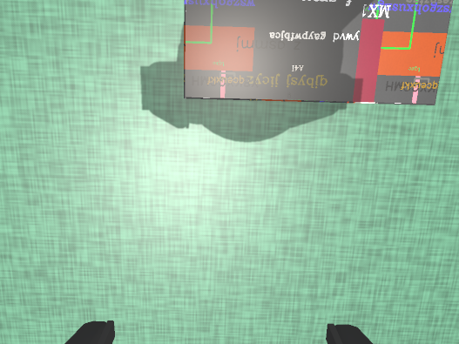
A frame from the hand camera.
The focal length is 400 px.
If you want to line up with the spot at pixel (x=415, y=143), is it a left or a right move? right
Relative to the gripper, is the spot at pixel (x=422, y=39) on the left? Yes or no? No
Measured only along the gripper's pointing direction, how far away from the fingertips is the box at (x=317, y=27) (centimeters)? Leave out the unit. 13.6
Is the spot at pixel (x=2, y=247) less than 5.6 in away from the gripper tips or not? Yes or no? No
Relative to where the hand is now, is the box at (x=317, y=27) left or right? right
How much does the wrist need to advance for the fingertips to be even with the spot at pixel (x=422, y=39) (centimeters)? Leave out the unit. 13.7
